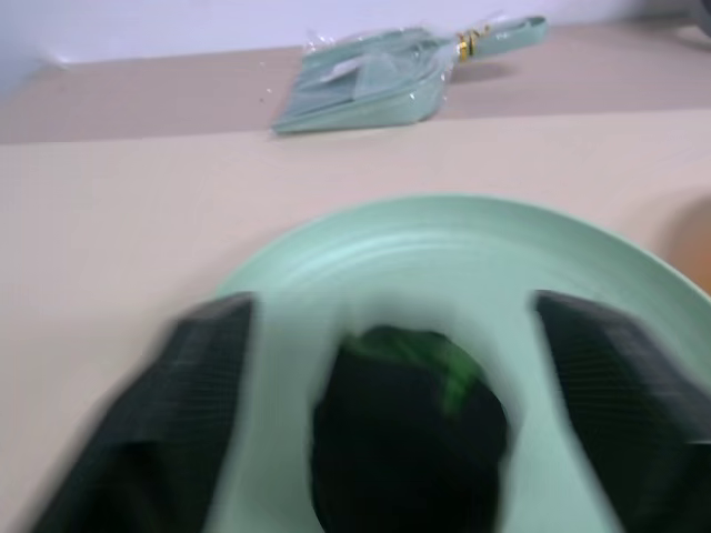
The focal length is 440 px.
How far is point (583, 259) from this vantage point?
18.3cm

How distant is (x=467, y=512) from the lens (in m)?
0.100

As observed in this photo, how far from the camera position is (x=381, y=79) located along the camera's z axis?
0.329 m

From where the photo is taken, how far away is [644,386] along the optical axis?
6.3 centimetres

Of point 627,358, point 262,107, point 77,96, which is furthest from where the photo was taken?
point 77,96

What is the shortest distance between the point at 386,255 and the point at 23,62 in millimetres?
534

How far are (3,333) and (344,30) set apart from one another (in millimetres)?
389

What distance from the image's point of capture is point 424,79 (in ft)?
1.041

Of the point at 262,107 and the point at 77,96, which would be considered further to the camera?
the point at 77,96

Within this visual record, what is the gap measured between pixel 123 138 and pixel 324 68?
0.571ft

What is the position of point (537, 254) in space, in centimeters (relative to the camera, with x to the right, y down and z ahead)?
(7.9, -0.6, 19.2)

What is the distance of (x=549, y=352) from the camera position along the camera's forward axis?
3.85 inches

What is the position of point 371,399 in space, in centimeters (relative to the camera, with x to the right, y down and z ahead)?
(0.3, 3.1, 10.5)

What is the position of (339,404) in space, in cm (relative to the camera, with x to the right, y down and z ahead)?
(-0.4, 3.3, 10.8)

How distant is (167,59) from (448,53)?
318 mm

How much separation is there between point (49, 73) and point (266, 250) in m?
0.460

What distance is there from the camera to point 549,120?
293mm

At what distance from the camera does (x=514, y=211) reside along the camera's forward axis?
0.197 meters

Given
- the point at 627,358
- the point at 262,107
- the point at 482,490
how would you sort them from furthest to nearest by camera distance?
the point at 262,107
the point at 482,490
the point at 627,358

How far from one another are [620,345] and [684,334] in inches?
4.33

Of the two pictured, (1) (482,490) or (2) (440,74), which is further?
(2) (440,74)

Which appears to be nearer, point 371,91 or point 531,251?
point 531,251

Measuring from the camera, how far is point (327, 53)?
397mm
